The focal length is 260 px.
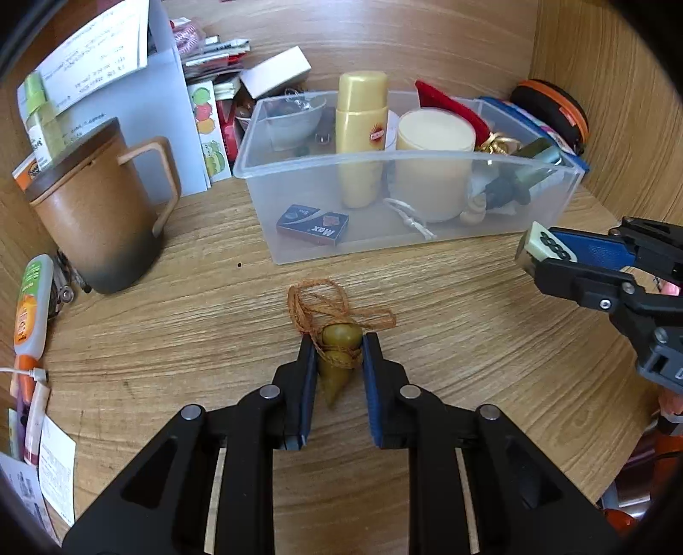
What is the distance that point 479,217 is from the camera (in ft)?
0.551

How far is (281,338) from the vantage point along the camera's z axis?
0.449 feet

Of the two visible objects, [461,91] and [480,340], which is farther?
[461,91]

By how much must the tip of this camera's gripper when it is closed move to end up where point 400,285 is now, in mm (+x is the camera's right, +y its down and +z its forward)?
(37, -29, 29)

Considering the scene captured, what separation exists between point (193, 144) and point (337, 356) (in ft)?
0.751

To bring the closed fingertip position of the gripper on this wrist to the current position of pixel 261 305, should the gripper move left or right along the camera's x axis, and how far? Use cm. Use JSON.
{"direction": "left", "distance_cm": 4.8}

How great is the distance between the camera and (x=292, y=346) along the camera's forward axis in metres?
0.135

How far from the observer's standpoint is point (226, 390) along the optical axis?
4.61 inches

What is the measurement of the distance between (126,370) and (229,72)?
0.903 feet

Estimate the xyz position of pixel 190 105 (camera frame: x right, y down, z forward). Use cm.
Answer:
(-13.5, -15.2, 16.8)

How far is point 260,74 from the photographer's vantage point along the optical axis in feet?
0.676

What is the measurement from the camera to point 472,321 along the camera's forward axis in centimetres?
14.2

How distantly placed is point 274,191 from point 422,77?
355mm

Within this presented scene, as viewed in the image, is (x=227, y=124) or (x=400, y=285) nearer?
(x=400, y=285)

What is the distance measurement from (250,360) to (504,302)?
0.161m

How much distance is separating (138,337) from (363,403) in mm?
148

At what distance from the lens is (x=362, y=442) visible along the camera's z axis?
104 mm

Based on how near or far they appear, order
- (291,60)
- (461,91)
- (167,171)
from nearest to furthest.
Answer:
(167,171) < (291,60) < (461,91)

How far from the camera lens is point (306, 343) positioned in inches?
4.30

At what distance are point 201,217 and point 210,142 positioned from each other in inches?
3.05

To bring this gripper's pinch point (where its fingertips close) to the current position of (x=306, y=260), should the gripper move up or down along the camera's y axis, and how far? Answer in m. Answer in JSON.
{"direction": "up", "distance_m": 0.045}

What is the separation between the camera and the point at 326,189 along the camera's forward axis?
0.128m

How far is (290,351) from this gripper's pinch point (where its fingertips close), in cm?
2.7

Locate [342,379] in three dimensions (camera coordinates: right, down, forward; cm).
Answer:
(0.1, 4.7, 11.4)

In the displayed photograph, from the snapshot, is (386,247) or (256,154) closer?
(256,154)

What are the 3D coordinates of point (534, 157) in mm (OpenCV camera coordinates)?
(153, -95, 150)

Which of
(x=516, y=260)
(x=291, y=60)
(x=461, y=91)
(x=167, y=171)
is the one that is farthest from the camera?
(x=461, y=91)
